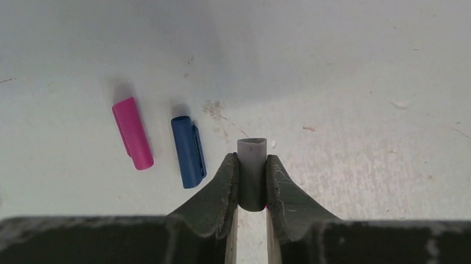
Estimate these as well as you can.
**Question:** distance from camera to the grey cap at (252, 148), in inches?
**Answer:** 5.1 in

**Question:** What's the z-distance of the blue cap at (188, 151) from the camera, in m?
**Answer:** 0.180 m

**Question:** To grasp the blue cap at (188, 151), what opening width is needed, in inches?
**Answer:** 0.6 in

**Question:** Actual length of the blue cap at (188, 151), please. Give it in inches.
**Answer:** 1.6 in

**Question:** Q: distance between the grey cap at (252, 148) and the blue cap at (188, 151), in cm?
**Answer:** 6.3 cm

